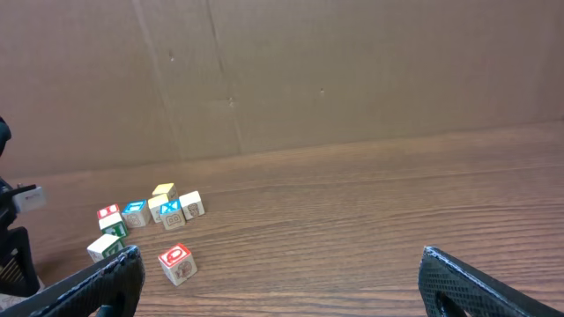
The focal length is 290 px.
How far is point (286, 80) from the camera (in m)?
0.581
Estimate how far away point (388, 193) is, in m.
0.437
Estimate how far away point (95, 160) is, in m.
0.703
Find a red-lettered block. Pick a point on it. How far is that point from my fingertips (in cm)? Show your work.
Where the fingertips would meet: pixel (278, 262), depth ≈ 9.5 cm
Red-lettered block: pixel (177, 259), depth ≈ 33.3 cm
Forward = object depth - fingertip depth = 33.3 - 9.5 = 23.8 cm
Right of the fingertips ≈ -11.9 cm
Down from the fingertips ≈ 8.5 cm
Total distance = √(forward² + right² + down²) = √(23.8² + (-11.9)² + 8.5²) = 27.9 cm
